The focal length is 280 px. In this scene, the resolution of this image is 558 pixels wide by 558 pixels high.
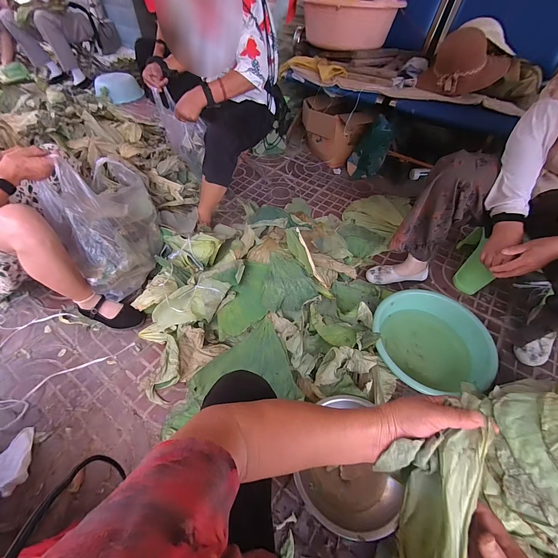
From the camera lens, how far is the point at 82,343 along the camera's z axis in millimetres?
898

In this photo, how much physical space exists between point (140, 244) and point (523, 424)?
3.680 feet

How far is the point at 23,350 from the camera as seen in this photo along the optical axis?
0.878 m

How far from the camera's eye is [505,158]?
2.551 feet

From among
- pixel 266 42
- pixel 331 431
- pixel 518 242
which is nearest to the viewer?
pixel 331 431

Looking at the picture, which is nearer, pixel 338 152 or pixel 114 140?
pixel 114 140

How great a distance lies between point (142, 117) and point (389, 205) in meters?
1.657

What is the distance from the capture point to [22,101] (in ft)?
5.237

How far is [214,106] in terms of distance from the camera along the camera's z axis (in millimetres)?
968

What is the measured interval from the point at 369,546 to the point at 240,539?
45.7 centimetres

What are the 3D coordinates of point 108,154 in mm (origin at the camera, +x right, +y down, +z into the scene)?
(-676, -493, 1102)

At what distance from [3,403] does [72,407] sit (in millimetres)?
200

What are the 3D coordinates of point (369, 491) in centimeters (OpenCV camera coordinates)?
(21.5, 50.5, 66.2)

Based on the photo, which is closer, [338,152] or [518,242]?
[518,242]

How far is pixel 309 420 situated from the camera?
1.075ft

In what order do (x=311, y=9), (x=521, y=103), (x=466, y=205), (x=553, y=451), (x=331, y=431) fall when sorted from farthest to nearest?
(x=311, y=9)
(x=521, y=103)
(x=466, y=205)
(x=553, y=451)
(x=331, y=431)

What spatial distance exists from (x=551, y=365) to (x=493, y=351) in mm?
277

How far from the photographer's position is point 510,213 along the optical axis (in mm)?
737

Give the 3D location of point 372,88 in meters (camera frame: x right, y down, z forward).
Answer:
(0.409, -0.834, 1.223)

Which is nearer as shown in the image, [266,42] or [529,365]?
[529,365]

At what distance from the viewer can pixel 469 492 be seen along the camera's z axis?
0.299 m

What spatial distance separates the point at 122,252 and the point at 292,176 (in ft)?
3.232

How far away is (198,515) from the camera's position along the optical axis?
188mm
